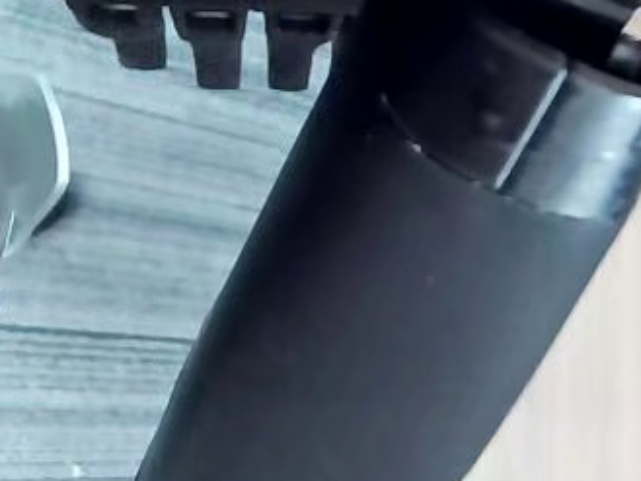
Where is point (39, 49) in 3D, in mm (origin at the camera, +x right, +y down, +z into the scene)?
(-228, -155, 458)

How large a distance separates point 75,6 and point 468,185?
0.287ft

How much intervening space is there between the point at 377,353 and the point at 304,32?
2.90 inches

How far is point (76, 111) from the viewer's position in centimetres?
46.9

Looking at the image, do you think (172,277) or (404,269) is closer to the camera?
(404,269)

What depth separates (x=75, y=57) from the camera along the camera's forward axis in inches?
18.54

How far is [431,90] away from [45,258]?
1.529ft

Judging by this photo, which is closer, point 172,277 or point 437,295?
point 437,295

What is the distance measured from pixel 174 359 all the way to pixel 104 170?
0.553 ft

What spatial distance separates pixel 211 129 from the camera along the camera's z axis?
1.724ft

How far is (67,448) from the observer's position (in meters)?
0.459

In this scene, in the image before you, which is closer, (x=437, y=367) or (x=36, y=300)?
(x=437, y=367)

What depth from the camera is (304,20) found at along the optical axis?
0.337 ft

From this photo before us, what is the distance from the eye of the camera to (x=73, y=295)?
46.4cm

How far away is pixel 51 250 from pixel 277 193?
1.469ft

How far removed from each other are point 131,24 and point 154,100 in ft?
1.317

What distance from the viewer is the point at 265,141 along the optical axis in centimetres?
55.1

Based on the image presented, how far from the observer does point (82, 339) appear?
1.529 feet

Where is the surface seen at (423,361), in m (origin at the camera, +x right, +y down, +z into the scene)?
(0.009, 0.011, 0.055)

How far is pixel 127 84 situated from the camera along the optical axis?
1.609 ft

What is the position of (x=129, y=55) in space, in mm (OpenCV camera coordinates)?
(-49, -48, 146)
